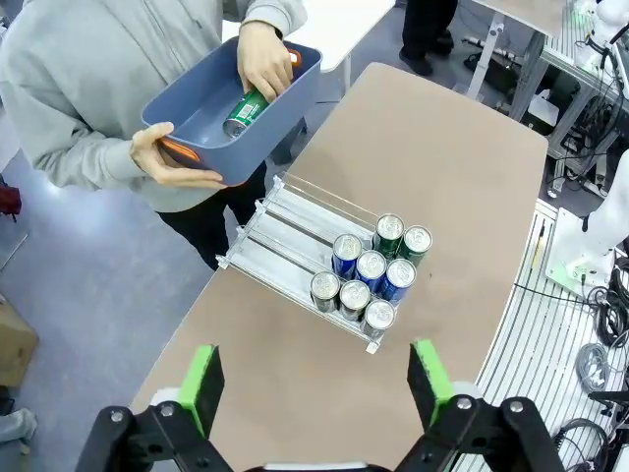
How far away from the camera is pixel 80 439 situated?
133.8 centimetres

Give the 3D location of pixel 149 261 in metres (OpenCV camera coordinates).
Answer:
(-0.879, 0.120, 1.739)

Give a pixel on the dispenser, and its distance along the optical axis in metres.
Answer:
(286, 224), 0.788 metres

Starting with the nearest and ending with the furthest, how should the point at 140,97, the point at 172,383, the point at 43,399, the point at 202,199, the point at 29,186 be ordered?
the point at 140,97, the point at 172,383, the point at 202,199, the point at 43,399, the point at 29,186

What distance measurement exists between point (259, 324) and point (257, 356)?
6.5cm

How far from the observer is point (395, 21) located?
99.15 inches

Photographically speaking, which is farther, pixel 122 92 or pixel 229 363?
pixel 229 363

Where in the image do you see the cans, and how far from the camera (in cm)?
[371,268], 59.2 cm

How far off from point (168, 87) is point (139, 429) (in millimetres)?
555

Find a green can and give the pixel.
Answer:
(247, 112)

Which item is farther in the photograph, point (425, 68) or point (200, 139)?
point (425, 68)

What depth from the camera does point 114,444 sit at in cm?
7.2

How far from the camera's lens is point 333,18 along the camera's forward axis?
111.6 cm

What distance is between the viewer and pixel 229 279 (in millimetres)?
744

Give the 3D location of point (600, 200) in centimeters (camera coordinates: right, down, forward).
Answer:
(186.1, -25.0, 177.3)

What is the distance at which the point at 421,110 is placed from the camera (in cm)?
91.3

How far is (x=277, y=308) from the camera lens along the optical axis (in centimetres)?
71.5

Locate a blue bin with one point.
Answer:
(201, 98)

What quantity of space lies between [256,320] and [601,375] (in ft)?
3.097

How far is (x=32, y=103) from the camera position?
1.322 feet

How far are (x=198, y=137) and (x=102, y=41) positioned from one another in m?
0.245
